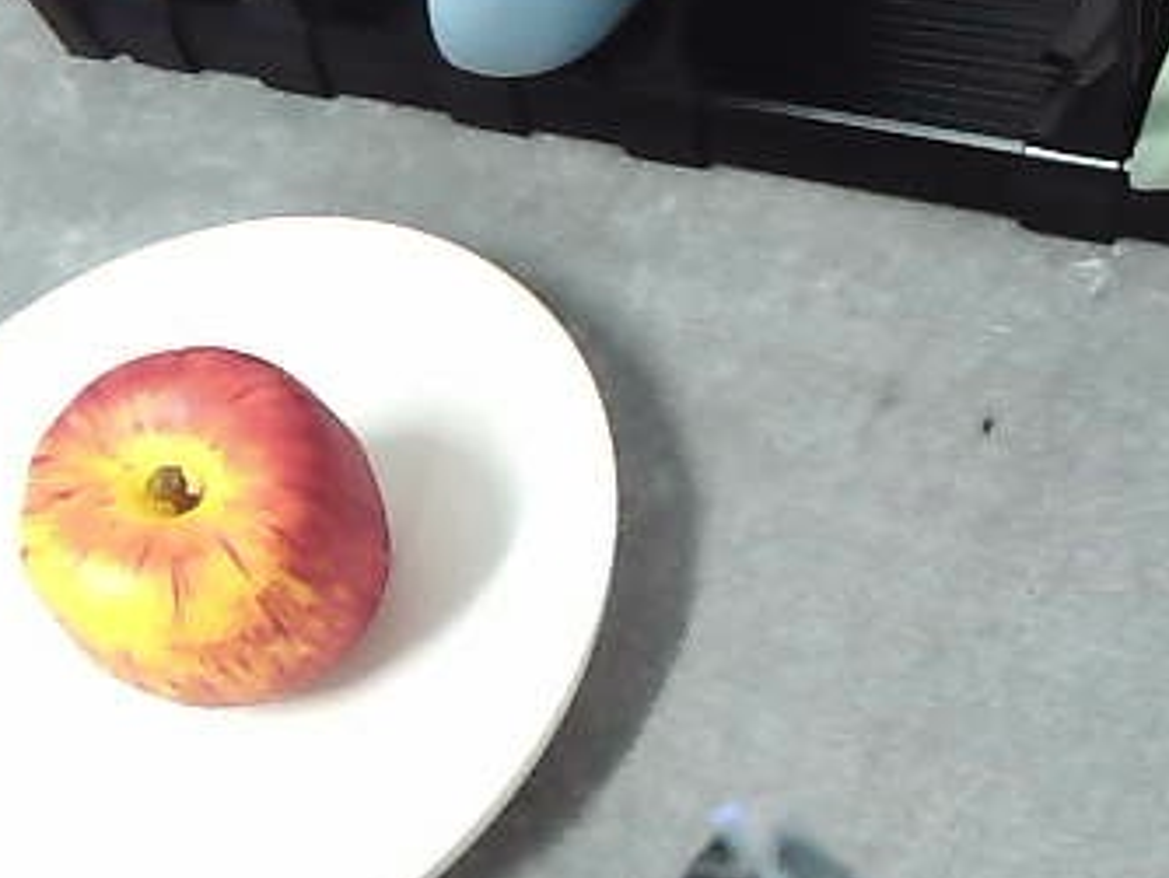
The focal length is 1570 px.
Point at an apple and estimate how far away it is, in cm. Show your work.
Pixel: (208, 529)
Edges: (77, 399), (337, 659)
Apparent size = sqrt((337 - 77)**2 + (659 - 399)**2) = 368 px
Actual size ~ 7.4 cm
Depth = focal length * actual size / apparent size = 1570 * 7.4 / 368 = 31.6 cm
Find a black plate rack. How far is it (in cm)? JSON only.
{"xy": [929, 8], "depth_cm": 41.4}
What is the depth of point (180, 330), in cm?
40.3
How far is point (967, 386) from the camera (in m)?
0.362
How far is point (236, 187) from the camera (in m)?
0.446
